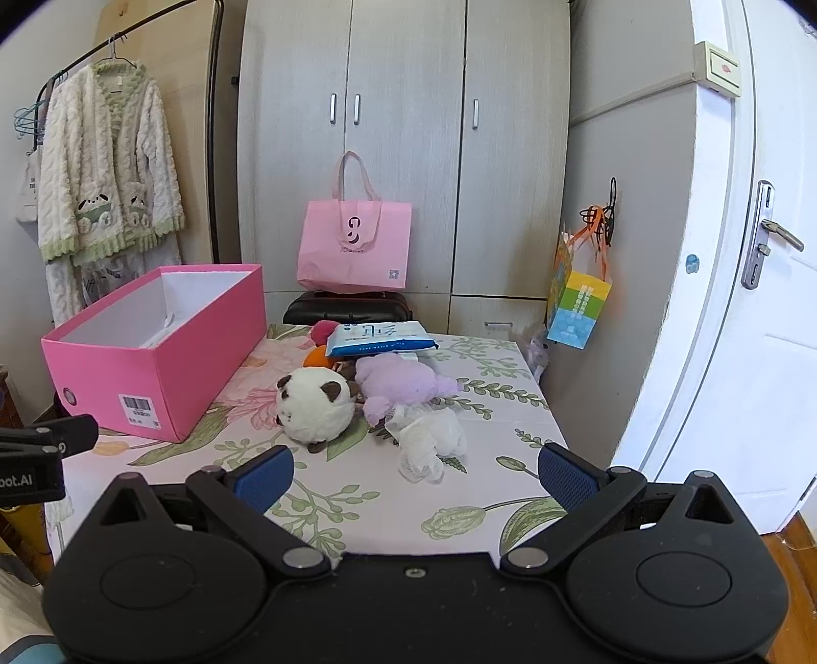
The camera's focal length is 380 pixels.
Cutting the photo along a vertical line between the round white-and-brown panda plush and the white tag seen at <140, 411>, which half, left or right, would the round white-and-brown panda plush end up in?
right
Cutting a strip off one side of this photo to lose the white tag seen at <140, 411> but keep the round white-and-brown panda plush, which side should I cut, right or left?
left
